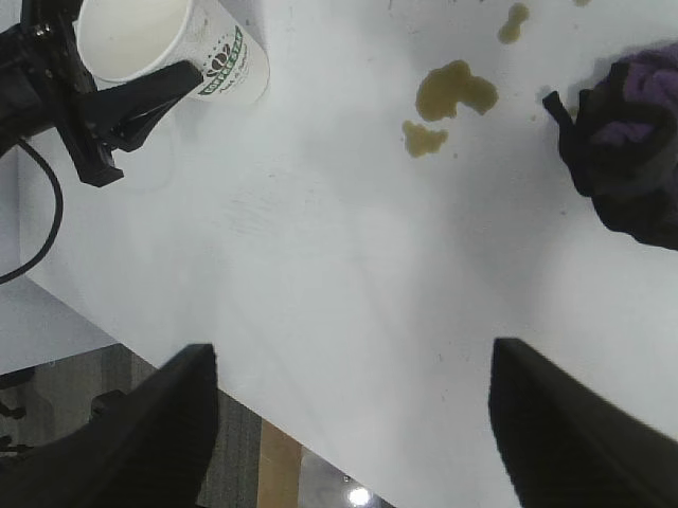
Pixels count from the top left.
Give me the depth of the point at <559, 113>. Use inches. Roughly is fine. Just the number.

11

Can you estimate how far the point at <209, 127> is from the point at <355, 364> in inches? Roughly is fine. Just the number.

10

Is the distance from the camera to the point at <355, 364> smaller than the distance from the camera to the point at <636, 389>?

no

